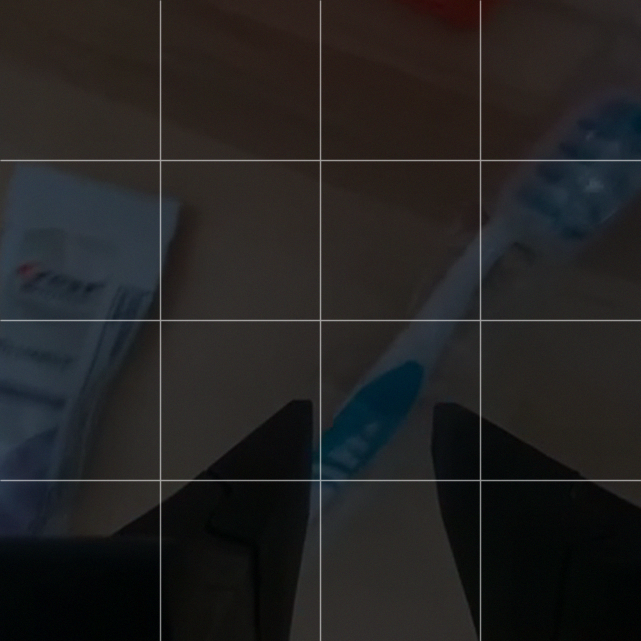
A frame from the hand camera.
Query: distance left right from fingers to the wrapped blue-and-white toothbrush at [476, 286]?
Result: 21 millimetres right
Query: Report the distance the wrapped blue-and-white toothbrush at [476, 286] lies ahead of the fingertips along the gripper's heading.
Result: 22 millimetres
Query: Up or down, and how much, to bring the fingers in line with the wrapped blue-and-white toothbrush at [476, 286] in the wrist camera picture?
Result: 21 millimetres up
